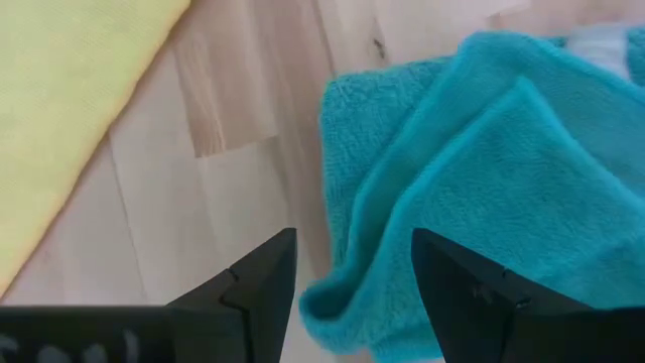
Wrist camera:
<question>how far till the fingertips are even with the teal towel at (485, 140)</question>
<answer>about 1.2 inches</answer>
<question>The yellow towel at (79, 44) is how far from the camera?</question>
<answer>about 6.7 inches</answer>
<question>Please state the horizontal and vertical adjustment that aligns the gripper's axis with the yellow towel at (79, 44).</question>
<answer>left by 5.5 inches, up by 2.5 inches</answer>
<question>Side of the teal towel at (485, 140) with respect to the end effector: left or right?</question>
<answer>right</answer>
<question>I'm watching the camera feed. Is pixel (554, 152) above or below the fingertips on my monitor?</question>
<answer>above</answer>
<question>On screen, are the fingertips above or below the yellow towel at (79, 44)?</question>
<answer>below</answer>
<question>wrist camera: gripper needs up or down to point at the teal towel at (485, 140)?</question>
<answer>up</answer>
